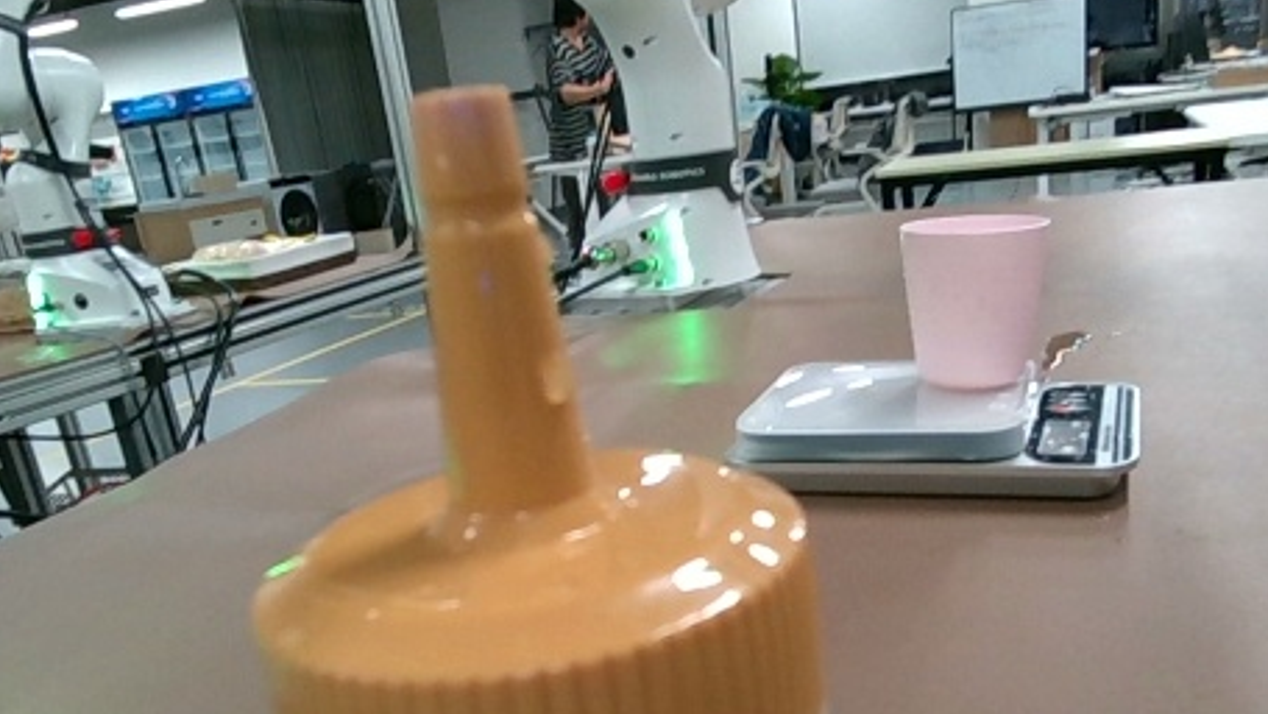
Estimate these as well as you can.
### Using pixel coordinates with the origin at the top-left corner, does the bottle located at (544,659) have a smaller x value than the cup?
Yes.

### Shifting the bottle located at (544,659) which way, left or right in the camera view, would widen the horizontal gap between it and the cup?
Left.

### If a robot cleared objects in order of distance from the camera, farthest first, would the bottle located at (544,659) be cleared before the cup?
No.

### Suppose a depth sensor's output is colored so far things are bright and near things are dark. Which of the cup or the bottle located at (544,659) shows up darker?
The bottle.

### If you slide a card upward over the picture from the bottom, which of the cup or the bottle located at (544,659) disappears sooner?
The bottle.

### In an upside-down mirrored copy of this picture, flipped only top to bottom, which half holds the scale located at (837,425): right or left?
Right.

